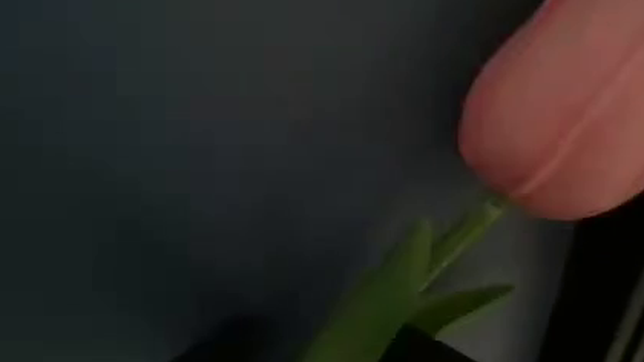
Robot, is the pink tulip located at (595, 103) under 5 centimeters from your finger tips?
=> No.
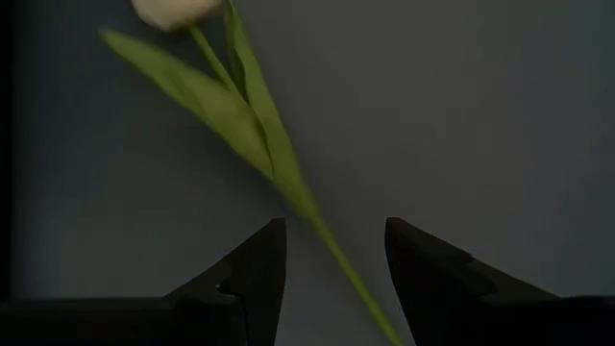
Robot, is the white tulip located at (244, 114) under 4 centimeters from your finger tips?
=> No.
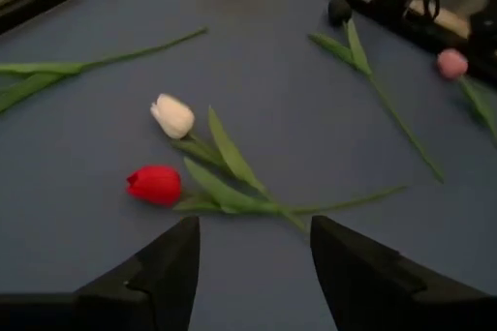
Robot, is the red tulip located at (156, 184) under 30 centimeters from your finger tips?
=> Yes.
